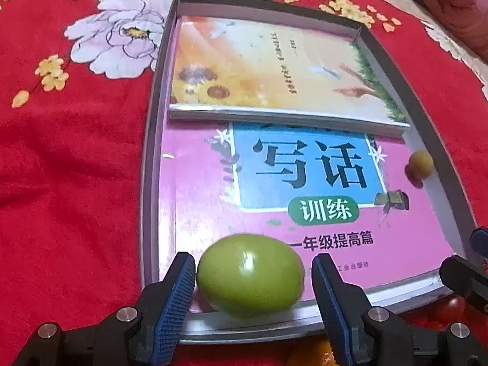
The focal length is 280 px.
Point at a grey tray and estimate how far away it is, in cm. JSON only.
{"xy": [151, 157], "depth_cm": 15.2}
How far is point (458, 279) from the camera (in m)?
0.122
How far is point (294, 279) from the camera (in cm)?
11.7
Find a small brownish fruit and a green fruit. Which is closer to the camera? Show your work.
Small brownish fruit: at (419, 164), depth ≈ 20.7 cm
Green fruit: at (250, 275), depth ≈ 11.1 cm
Compare the depths: 11.1 < 20.7
Answer: green fruit
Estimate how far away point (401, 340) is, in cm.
6.2
